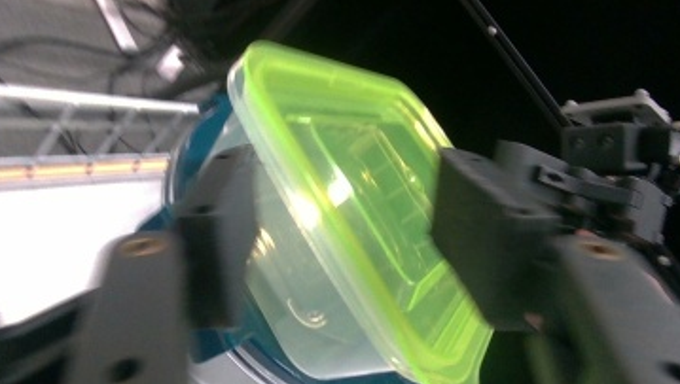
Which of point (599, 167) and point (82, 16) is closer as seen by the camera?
point (599, 167)

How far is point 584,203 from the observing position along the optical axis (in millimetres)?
216

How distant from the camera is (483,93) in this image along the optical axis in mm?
1270

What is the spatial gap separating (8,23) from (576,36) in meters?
1.739

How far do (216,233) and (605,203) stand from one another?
21.1cm

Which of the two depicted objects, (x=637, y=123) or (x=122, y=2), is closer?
(x=637, y=123)

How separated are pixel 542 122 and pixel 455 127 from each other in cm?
24.6

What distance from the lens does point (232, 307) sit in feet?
0.281

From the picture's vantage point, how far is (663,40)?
105.4 cm

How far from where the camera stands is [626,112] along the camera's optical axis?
261 millimetres

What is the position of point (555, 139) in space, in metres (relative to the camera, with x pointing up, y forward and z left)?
(0.154, 1.223, -0.626)

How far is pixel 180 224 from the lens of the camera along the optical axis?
80mm

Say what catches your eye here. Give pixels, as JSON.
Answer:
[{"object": "lime-green lid", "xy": [362, 197]}]

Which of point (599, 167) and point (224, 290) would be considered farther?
point (599, 167)

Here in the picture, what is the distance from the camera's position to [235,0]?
1605mm

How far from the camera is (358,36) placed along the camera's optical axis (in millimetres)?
1421

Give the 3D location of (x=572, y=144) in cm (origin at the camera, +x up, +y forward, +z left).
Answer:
(3.1, 27.3, -15.0)

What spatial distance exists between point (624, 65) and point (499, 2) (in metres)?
0.367
